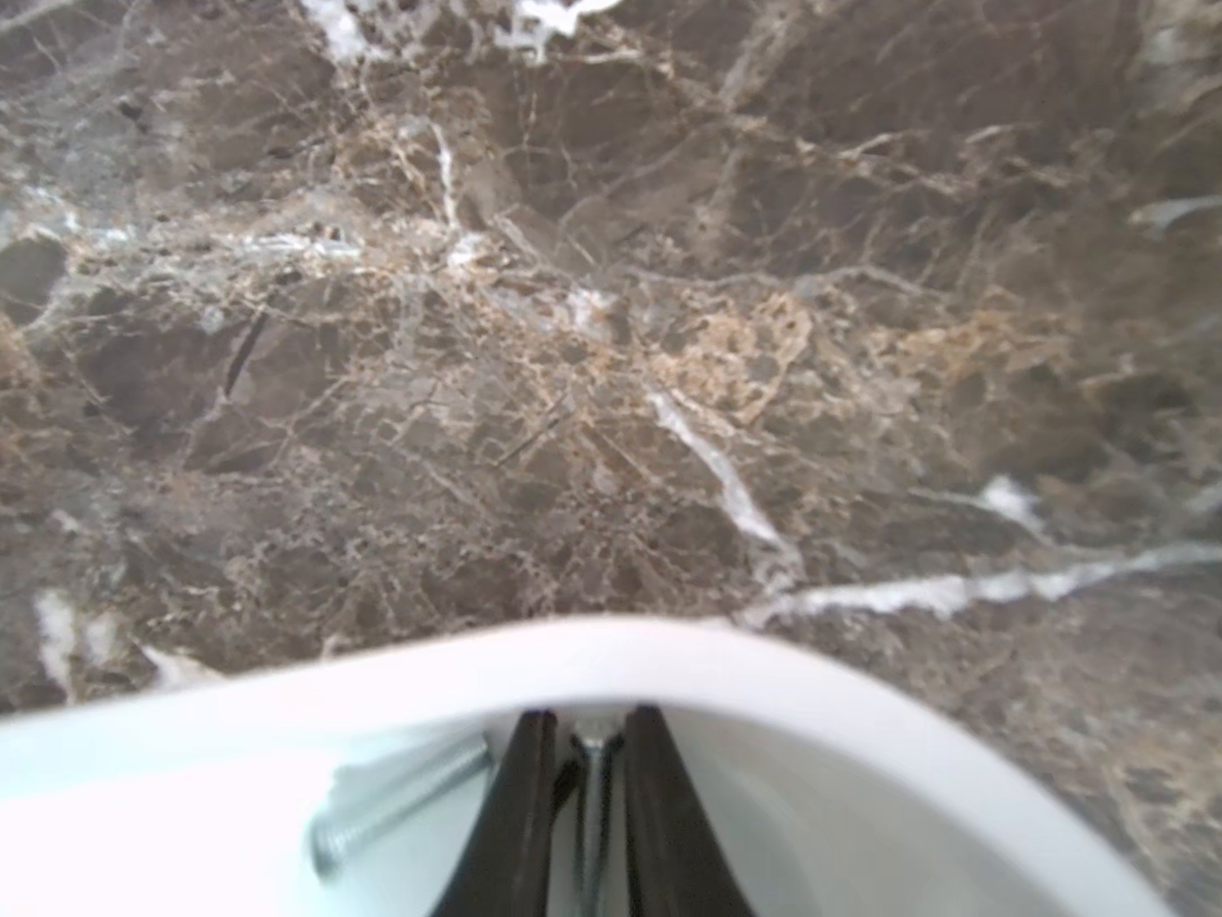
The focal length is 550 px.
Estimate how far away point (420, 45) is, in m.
0.110
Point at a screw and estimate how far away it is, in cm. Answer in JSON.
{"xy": [343, 829], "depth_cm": 10.1}
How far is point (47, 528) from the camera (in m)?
0.109
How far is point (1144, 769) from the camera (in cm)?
9.5
